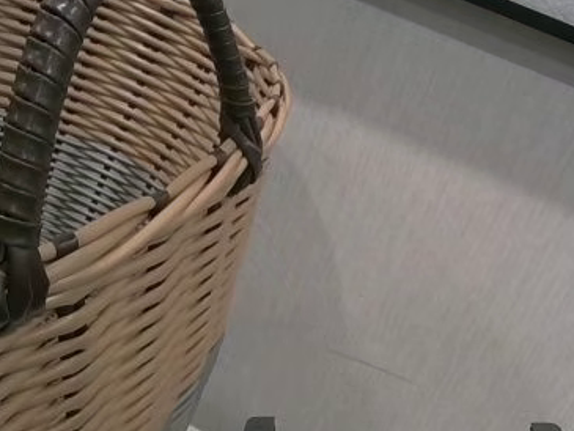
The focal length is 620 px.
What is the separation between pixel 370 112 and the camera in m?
0.55

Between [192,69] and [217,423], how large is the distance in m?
0.42

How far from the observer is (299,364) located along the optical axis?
650 millimetres

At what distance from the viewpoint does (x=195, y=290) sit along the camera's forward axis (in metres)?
0.28

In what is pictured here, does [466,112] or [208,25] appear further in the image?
[466,112]

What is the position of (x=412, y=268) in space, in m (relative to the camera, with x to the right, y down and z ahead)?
(0.119, 0.050, 0.576)

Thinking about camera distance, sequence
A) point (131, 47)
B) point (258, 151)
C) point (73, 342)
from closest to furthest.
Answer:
1. point (73, 342)
2. point (258, 151)
3. point (131, 47)

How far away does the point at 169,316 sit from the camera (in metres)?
0.26

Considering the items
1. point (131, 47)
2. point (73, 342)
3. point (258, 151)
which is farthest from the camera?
point (131, 47)

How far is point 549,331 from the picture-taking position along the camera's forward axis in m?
0.55

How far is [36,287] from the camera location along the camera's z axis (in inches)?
6.73

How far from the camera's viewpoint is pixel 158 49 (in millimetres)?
467

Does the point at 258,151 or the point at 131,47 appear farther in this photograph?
the point at 131,47

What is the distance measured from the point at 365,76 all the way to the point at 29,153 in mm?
408

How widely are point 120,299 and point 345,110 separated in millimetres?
366

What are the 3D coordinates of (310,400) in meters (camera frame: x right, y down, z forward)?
(0.025, 0.201, 0.661)

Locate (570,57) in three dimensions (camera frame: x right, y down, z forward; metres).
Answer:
(0.223, -0.125, 0.479)

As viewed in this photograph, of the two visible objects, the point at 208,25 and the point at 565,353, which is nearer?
the point at 208,25

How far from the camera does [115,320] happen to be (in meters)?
0.23

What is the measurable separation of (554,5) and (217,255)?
0.33 metres

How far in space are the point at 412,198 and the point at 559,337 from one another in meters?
0.19

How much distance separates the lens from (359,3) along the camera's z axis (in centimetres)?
52.0

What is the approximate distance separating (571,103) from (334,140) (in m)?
0.20
